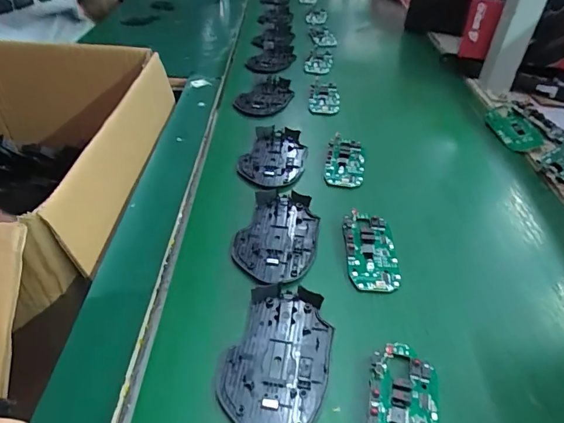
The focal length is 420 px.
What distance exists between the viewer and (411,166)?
56.3 centimetres

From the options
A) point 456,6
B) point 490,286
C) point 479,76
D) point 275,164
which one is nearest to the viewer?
point 490,286

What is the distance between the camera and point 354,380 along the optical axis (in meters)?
0.292

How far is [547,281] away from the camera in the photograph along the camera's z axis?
1.197 feet

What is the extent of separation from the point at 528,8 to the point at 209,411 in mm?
610

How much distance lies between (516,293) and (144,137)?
0.472 meters

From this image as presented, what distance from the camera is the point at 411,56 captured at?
77.1 centimetres

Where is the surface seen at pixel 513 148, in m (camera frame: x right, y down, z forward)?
(0.291, -0.080, 0.523)

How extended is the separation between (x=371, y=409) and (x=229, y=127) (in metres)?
0.372

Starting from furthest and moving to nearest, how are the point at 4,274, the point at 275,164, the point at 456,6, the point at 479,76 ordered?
the point at 456,6 → the point at 479,76 → the point at 275,164 → the point at 4,274

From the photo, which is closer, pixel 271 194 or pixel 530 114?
pixel 271 194

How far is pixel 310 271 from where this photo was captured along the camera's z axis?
364mm

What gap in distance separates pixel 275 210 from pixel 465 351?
0.209 metres

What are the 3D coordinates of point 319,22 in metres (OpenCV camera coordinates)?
(0.067, -0.342, 0.752)

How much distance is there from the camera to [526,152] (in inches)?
20.19

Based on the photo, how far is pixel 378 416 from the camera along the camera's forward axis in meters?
0.270

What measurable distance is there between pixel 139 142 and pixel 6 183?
18.7cm

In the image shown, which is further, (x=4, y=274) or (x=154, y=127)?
(x=154, y=127)

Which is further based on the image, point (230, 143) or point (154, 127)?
point (154, 127)

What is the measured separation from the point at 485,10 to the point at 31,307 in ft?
2.234

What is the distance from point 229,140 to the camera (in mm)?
506

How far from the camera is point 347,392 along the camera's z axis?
0.938 feet

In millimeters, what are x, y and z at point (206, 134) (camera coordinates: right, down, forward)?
(-93, -95, 512)
